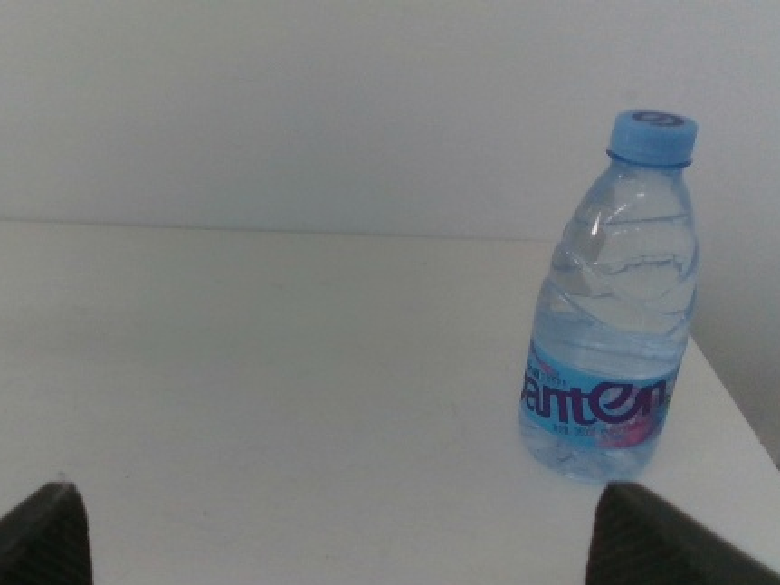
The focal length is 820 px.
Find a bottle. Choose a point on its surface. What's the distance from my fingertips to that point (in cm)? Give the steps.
Where the fingertips would meet: at (335, 550), depth ≈ 11.9 cm
Bottle: at (616, 297), depth ≈ 34.6 cm
Forward = object depth - fingertip depth = 34.6 - 11.9 = 22.7 cm
Right of the fingertips ≈ 13.3 cm
Down from the fingertips ≈ -4.6 cm
Total distance = √(forward² + right² + down²) = √(22.7² + 13.3² + (-4.6)²) = 26.7 cm
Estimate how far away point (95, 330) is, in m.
0.50
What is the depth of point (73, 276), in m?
0.56
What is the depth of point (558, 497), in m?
0.37
